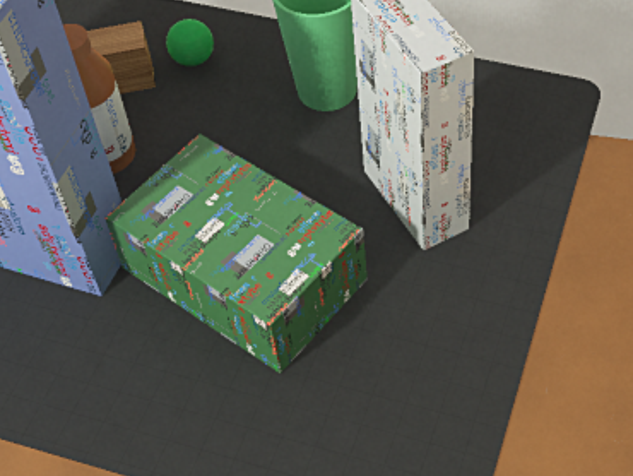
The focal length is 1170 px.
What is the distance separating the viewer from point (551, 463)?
76.0 cm

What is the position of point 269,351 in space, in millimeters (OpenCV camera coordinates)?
(-32, 78, 803)

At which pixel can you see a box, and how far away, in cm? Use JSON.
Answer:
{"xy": [414, 107], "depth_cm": 75.9}

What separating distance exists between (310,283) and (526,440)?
0.583 ft

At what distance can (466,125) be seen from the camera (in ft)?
2.58

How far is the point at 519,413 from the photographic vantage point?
784 mm

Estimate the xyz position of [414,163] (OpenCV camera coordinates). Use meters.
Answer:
(0.068, -0.052, 0.806)

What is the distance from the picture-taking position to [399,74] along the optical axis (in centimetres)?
75.9

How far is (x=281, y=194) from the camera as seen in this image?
0.84 m

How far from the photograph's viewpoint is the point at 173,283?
83.5 cm

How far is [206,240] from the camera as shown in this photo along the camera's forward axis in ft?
2.68

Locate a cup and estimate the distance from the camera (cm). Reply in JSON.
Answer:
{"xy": [319, 35], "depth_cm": 88.9}

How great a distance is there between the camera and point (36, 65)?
2.331ft
